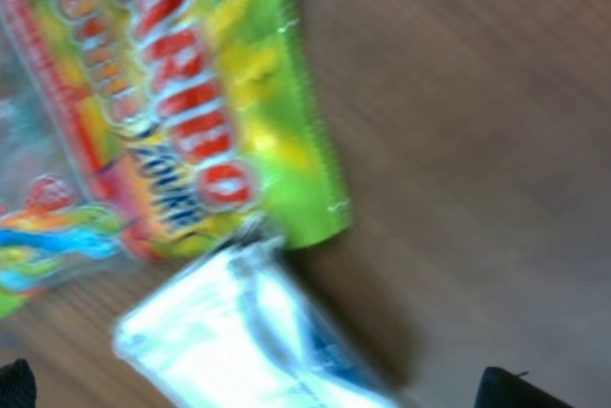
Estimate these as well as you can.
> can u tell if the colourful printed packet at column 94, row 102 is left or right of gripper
From what I can see, left.
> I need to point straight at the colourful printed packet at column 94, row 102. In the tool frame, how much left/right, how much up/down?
The gripper should go 2.3 inches left and 1.6 inches up.
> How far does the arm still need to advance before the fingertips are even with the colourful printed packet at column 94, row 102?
That'd be 3.7 inches.
